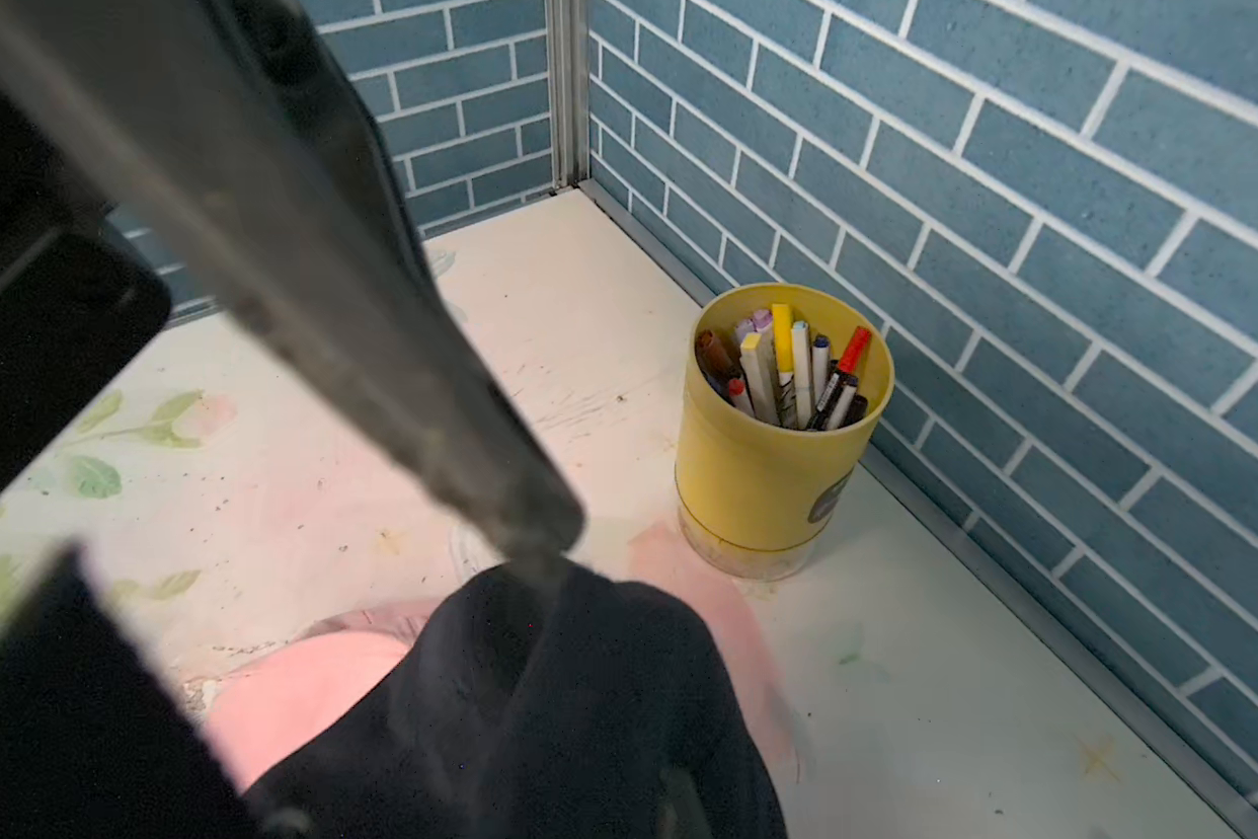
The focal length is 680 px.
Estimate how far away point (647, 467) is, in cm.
53.2
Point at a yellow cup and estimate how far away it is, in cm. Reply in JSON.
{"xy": [762, 478], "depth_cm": 38.6}
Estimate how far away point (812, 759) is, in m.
0.41
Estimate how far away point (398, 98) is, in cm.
65.7
